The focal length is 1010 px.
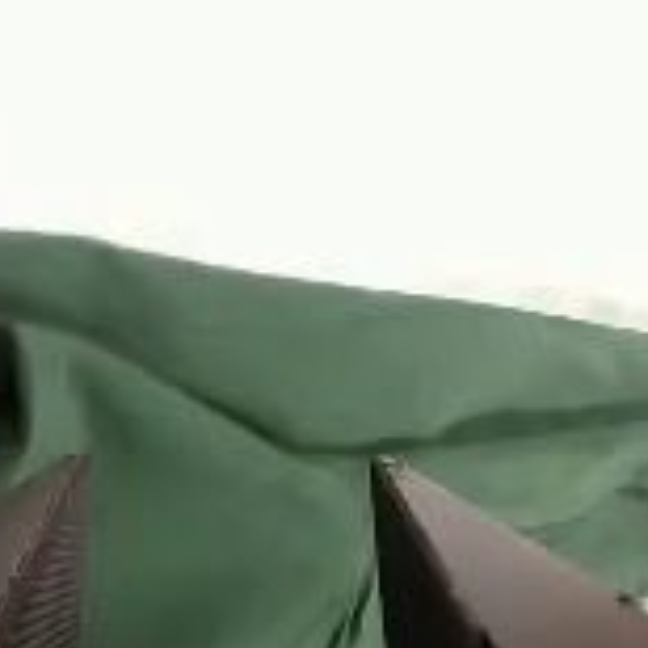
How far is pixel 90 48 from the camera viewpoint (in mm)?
214

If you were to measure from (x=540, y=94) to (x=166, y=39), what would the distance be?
0.181m

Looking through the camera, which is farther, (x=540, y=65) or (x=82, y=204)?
(x=540, y=65)

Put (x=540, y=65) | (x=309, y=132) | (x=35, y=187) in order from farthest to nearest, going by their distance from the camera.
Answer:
(x=540, y=65) > (x=309, y=132) > (x=35, y=187)

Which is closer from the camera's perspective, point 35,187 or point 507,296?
point 35,187

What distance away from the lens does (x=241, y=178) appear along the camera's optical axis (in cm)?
26.0

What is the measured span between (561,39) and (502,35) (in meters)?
0.042

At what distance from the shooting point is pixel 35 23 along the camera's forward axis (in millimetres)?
201

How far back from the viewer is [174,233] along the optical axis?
0.246 meters

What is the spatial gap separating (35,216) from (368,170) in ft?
0.387

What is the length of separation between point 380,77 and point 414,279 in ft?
0.233

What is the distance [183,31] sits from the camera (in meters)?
0.232

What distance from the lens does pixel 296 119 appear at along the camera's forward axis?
10.67 inches

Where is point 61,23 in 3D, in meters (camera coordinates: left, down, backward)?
(0.054, -0.062, -0.206)

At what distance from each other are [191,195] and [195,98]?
23 millimetres

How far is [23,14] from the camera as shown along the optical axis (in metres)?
0.199

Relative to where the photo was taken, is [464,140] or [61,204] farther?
[464,140]

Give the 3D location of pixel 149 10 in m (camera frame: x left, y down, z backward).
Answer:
(0.039, -0.070, -0.223)

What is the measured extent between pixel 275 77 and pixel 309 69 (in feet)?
0.044

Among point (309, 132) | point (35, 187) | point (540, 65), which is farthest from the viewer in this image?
point (540, 65)

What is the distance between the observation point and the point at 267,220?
0.890ft

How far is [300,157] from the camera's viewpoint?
276 millimetres

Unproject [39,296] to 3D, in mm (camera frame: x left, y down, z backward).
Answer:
(60, -6, -212)
